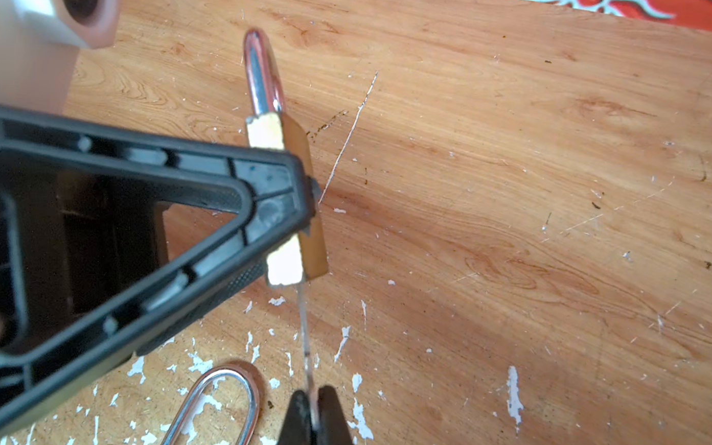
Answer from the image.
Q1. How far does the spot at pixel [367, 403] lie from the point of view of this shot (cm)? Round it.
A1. 21 centimeters.

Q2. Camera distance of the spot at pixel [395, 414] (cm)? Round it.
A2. 21 centimeters.

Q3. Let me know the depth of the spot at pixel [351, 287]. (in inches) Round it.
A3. 10 inches.

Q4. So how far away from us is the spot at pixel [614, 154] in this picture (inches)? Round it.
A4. 12 inches.

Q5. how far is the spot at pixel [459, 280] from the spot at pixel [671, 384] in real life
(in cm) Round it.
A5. 12 centimeters.

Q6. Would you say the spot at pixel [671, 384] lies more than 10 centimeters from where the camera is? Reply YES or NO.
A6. YES.

